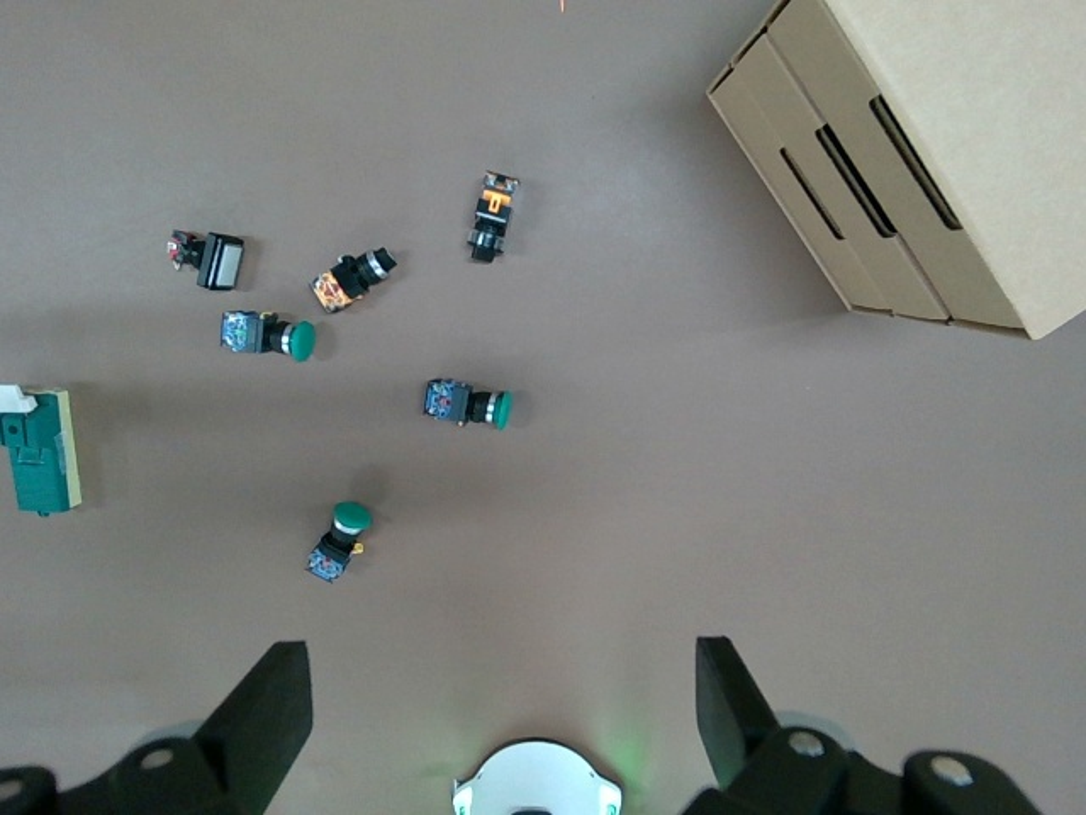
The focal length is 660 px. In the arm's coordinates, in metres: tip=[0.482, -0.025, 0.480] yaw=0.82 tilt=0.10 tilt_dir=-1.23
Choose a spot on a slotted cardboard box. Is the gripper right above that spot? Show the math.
Slotted cardboard box: pixel (910, 128)
Going straight down, the gripper lands at: (553, 370)
Offset right in the picture ≈ 0.200 m
Offset up in the picture ≈ 0.169 m
Picture right, in the arm's axes = (cos(yaw), sin(yaw)) = (cos(0.82), sin(0.82)) = (0.682, 0.731)
Picture up, in the arm's axes = (-sin(yaw), cos(yaw)) = (-0.731, 0.682)
Move = offset right × picture right + offset up × picture up = 0.200 × (0.682, 0.731) + 0.169 × (-0.731, 0.682) = (0.013, 0.261) m
Target = tip + move = (0.482, -0.025) + (0.013, 0.261) = (0.495, 0.236) m
Length of the move = √(0.013² + 0.261²) = 0.261 m
Lined up (within 0.02 m)? 0.261 ≥ 0.02, so no
